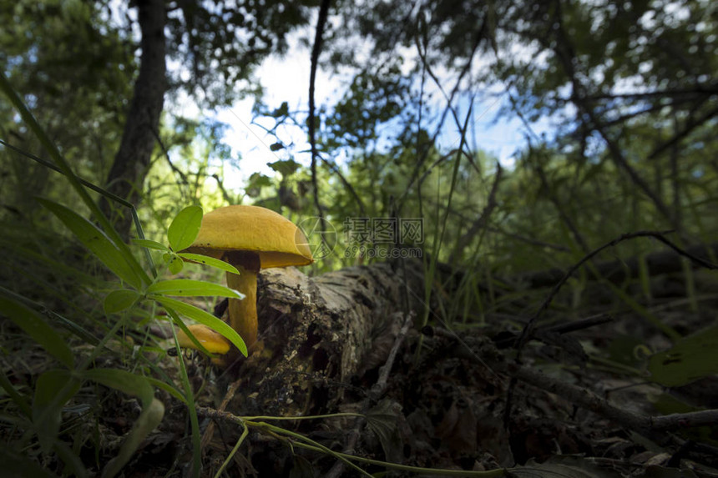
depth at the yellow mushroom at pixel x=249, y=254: 280 millimeters
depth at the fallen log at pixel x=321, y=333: 277 millimeters
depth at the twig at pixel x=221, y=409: 245 millimeters
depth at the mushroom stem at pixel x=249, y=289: 284 millimeters
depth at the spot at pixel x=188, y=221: 197 millimeters
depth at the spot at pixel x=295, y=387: 265 millimeters
